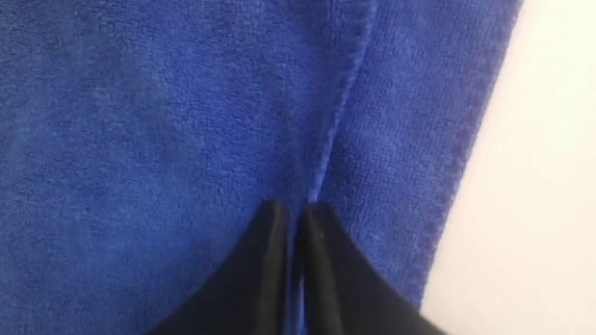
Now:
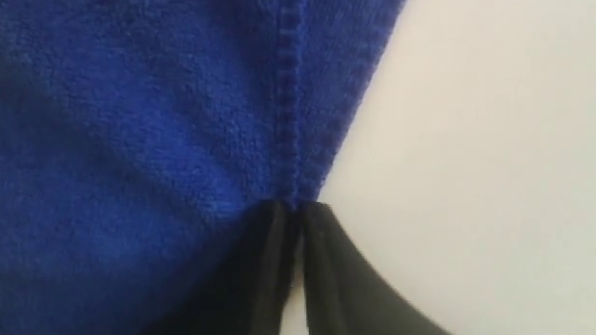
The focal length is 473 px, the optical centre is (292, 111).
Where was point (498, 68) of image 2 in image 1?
out of view
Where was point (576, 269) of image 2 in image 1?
out of view
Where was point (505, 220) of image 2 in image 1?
out of view
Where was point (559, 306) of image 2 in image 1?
out of view
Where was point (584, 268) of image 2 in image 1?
out of view
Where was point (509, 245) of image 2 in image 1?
out of view
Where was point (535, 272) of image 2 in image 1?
out of view
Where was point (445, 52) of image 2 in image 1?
out of view
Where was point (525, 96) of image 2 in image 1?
out of view
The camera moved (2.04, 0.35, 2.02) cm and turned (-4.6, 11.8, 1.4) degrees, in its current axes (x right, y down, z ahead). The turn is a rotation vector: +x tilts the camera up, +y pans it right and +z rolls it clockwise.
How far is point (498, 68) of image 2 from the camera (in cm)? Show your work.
In image 1: out of view, so can't triangulate
Depth by eye ~ 12.0 cm
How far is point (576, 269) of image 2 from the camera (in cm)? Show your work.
In image 1: out of view, so can't triangulate
Depth by eye ~ 12.5 cm
